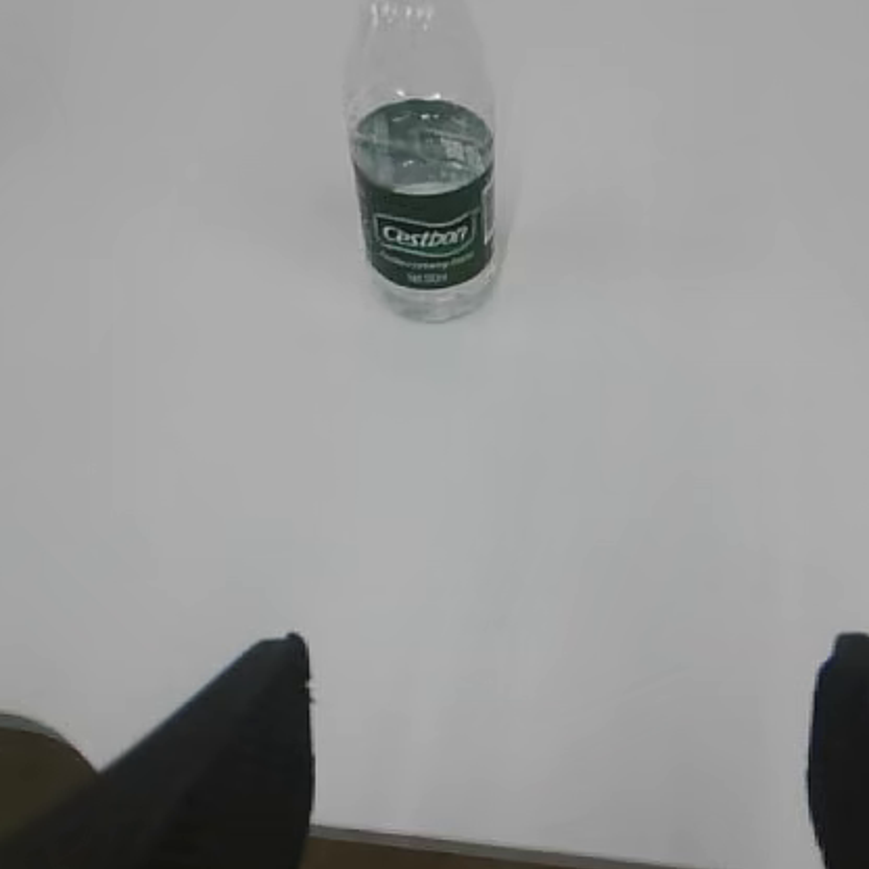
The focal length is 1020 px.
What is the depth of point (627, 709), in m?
0.344
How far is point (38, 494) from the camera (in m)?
0.388
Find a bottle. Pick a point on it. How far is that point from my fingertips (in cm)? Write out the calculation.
Where the fingertips would meet: at (554, 669), depth ≈ 12.1 cm
Bottle: at (418, 84), depth ≈ 36.2 cm
Ahead = object depth - fingertip depth = 36.2 - 12.1 = 24.1 cm
Right of the fingertips ≈ -5.0 cm
Down from the fingertips ≈ -15.5 cm
Total distance = √(ahead² + right² + down²) = √(24.1² + (-5.0)² + (-15.5)²) = 29.1 cm
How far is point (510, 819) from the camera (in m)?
0.322
